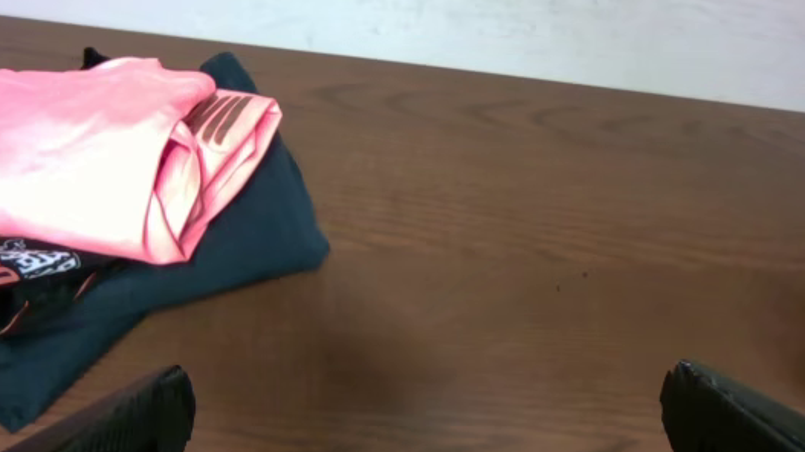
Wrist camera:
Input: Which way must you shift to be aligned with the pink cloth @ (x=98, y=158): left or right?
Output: Left!
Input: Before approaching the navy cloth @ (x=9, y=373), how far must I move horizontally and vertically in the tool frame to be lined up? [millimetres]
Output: Aligning the claw with the navy cloth @ (x=9, y=373) in the gripper's frame takes 285 millimetres to the left and 172 millimetres down.
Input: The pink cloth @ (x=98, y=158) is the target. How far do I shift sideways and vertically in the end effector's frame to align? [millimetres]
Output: Move 220 millimetres to the left and 39 millimetres down.
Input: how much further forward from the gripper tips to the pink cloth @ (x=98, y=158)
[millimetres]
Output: Around 238 millimetres forward.
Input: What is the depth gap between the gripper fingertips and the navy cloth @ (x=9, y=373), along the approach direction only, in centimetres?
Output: That'd be 17.9 centimetres.
